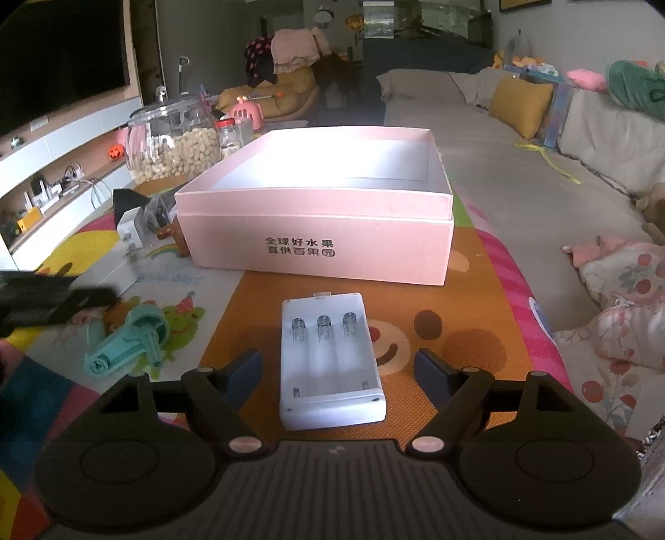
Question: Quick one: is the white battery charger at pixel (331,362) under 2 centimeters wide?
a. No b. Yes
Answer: a

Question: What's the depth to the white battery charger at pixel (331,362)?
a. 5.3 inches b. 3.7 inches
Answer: a

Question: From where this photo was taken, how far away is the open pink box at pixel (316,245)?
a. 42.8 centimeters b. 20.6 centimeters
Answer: b

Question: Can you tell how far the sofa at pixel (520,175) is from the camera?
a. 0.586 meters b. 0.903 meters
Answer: a

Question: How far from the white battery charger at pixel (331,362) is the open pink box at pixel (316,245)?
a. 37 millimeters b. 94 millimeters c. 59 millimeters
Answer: b

